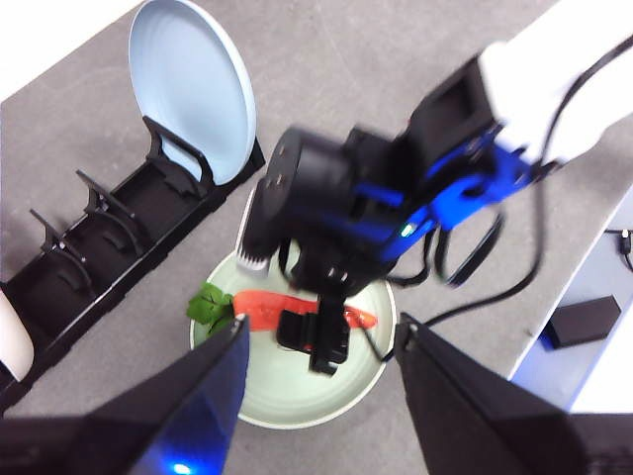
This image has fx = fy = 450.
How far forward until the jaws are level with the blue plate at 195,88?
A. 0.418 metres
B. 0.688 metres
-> A.
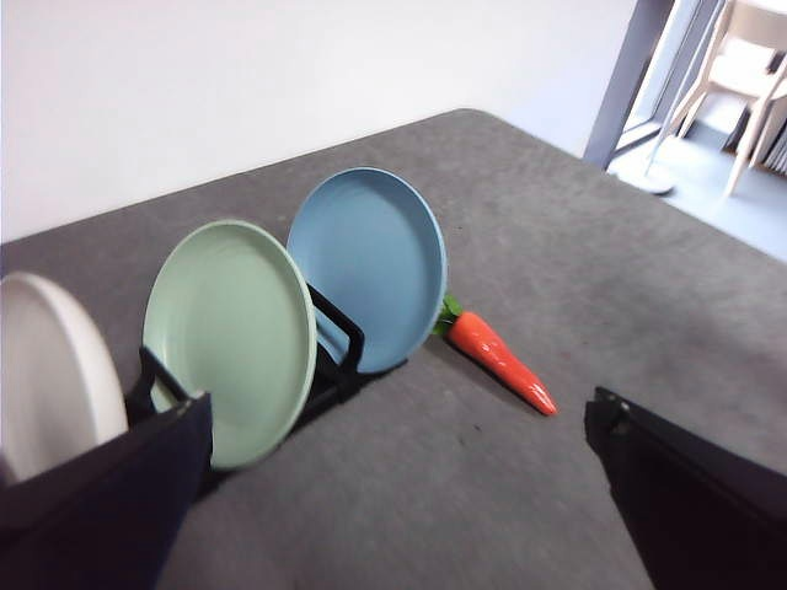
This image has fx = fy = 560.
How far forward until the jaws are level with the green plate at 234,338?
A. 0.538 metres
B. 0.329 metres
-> B.
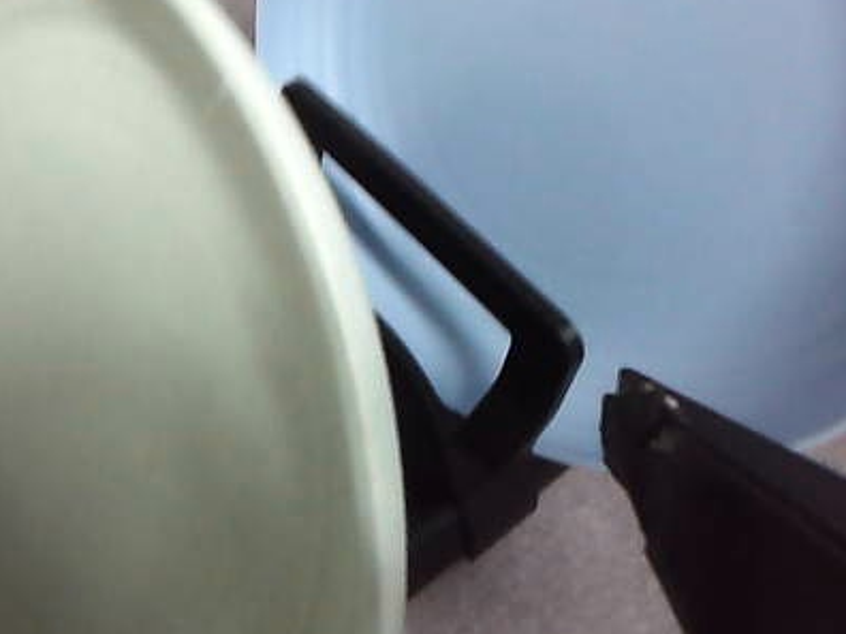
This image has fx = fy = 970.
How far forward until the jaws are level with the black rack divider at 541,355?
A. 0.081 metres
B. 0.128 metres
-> A.
